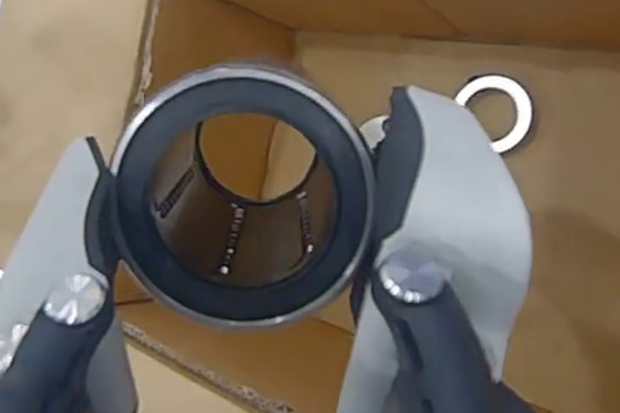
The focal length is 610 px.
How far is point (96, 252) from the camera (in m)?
0.100
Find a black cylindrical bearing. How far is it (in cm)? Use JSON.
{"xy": [229, 258], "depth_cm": 12.3}
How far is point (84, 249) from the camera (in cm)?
9.7
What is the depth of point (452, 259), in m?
0.085
